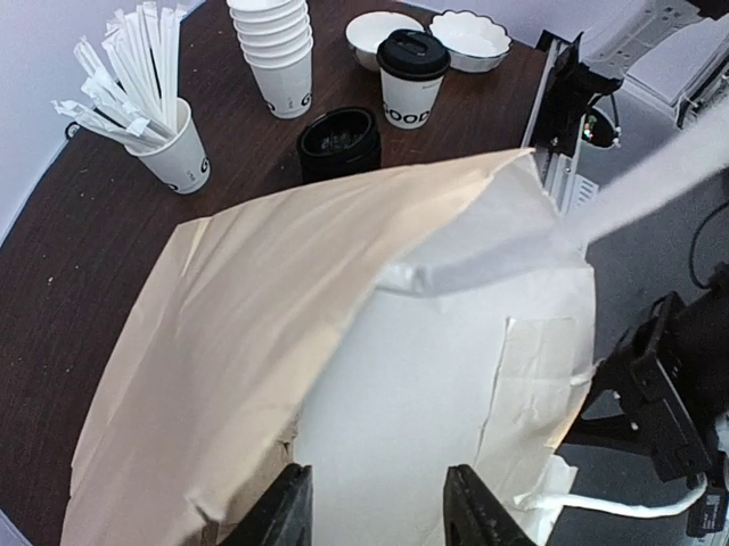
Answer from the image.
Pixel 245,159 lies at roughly 48 centimetres from the camera.
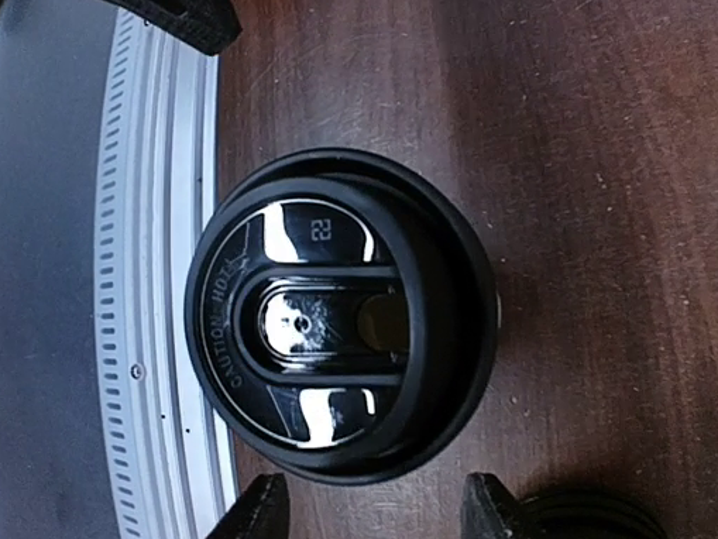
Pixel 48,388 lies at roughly 35 centimetres from the camera.
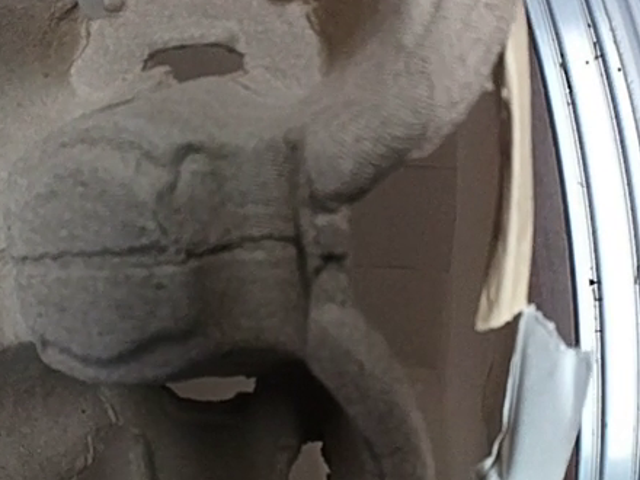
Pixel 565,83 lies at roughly 30 centimetres from the camera.
